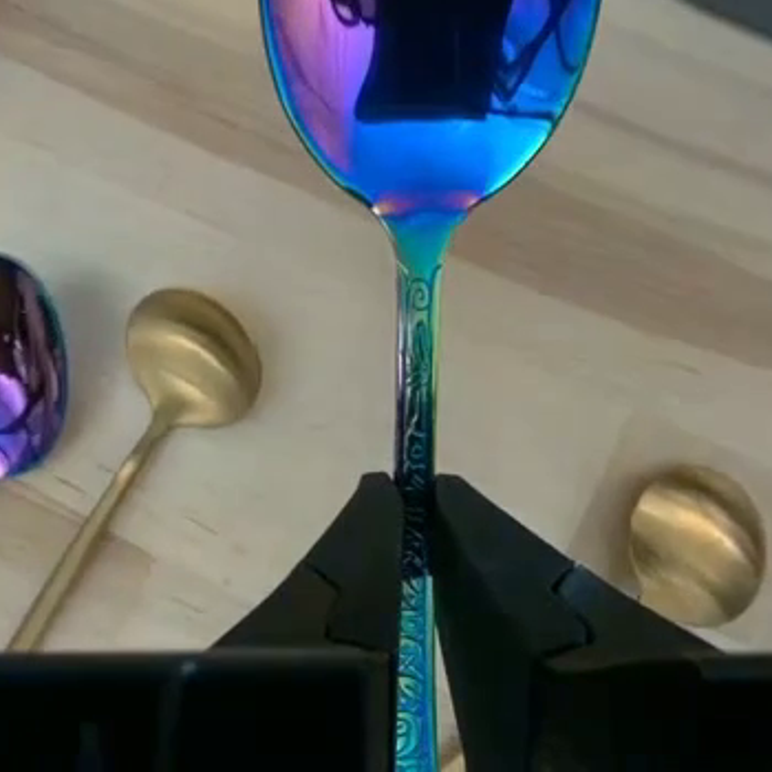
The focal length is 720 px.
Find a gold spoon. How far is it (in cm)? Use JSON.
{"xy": [698, 526], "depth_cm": 18.7}
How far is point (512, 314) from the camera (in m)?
0.193
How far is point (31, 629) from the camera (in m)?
0.204
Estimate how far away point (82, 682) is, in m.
0.035
